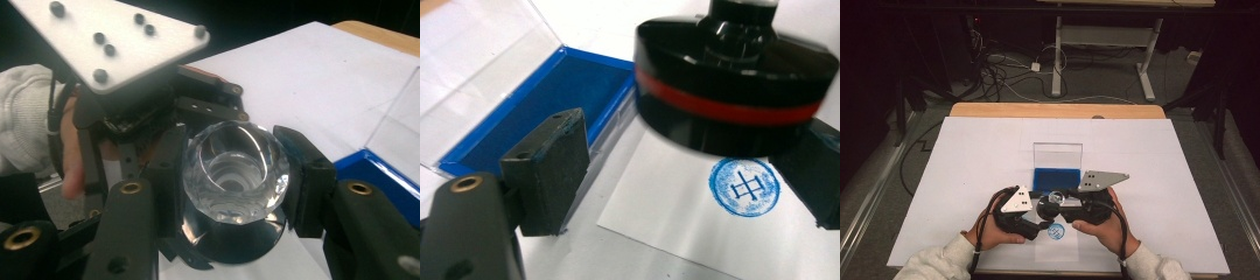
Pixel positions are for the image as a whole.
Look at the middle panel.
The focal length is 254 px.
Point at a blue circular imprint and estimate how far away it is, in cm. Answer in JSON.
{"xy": [743, 188], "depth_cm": 15.4}
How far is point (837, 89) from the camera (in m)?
0.198
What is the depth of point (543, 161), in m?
0.072
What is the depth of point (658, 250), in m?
0.137
